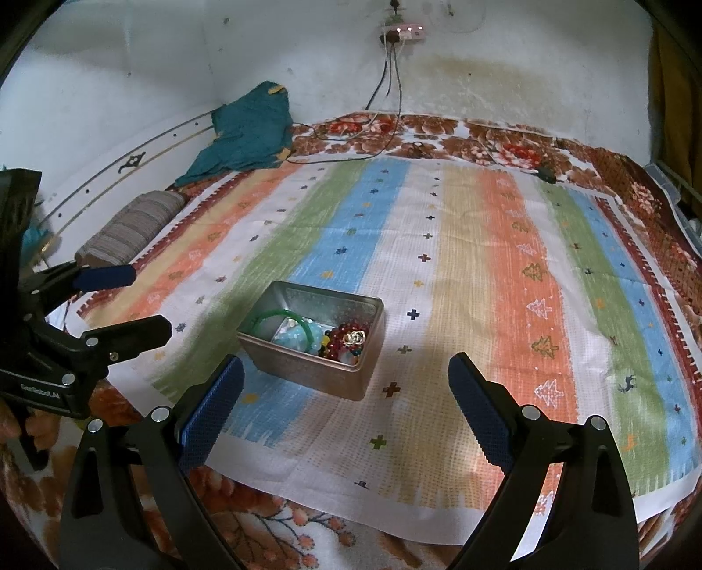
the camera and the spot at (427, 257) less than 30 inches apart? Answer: Yes.
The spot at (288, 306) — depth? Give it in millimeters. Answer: 348 millimeters.
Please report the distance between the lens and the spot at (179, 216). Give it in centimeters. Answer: 68.7 centimeters.
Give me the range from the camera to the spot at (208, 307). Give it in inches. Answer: 15.2 inches.
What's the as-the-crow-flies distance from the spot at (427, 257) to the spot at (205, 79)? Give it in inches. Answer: 56.5 inches.
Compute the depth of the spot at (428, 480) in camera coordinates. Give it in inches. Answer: 7.3 inches.
